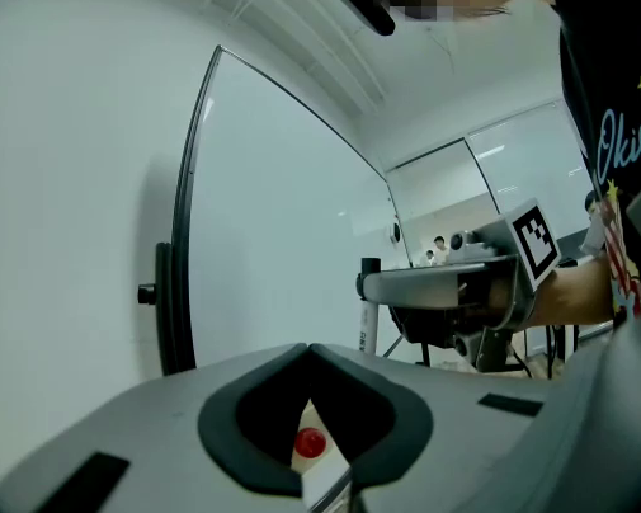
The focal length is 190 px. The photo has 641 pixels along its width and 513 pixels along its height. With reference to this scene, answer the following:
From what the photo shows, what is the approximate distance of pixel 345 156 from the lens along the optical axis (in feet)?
2.279

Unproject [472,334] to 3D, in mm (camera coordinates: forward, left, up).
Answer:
(128, -124, -65)

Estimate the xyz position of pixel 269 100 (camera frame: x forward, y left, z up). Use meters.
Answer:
(0.396, 0.128, 0.400)

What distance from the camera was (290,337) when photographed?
297mm

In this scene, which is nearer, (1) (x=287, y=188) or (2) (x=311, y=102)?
(1) (x=287, y=188)

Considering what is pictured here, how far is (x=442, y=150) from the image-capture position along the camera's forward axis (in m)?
1.768

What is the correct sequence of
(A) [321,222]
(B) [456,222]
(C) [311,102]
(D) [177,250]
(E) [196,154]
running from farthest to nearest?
(B) [456,222], (C) [311,102], (A) [321,222], (E) [196,154], (D) [177,250]

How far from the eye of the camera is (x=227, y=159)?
0.905ft

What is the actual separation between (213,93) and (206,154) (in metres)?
0.164

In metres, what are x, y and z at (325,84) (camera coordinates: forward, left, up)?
(1.797, -0.080, 2.049)

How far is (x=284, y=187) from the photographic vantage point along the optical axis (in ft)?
1.231

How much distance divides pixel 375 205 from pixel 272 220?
617 mm

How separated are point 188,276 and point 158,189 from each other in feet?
1.345

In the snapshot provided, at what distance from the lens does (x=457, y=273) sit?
12.1 cm

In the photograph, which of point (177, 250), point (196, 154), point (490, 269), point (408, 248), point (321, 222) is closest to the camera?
point (490, 269)

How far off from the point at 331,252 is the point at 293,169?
0.214m

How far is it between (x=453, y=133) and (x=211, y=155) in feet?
7.893

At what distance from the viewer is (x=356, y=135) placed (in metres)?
2.266

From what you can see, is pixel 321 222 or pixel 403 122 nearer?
pixel 321 222

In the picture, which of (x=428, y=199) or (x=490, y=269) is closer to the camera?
(x=490, y=269)

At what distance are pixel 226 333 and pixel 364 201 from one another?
2.176ft

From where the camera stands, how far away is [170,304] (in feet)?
0.548

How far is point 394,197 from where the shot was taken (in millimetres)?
1222
